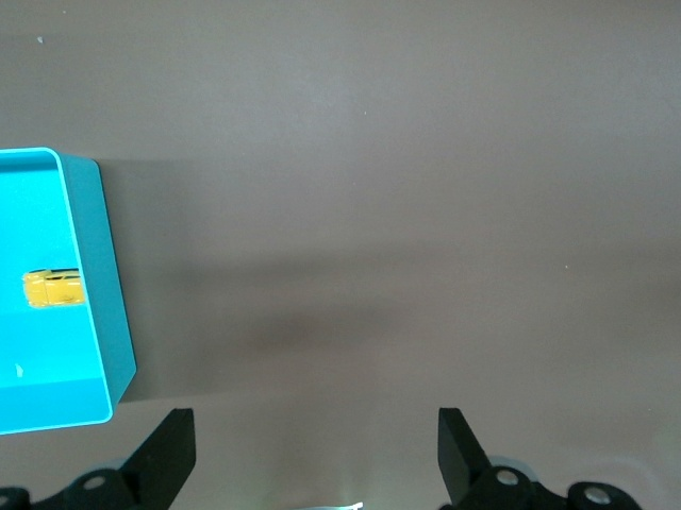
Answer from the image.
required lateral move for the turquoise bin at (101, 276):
left
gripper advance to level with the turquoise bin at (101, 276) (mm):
332
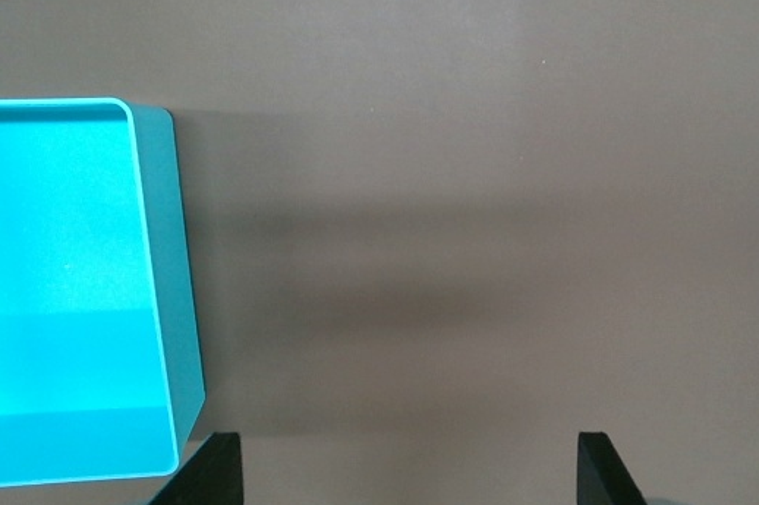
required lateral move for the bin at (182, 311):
left
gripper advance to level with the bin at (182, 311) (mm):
348
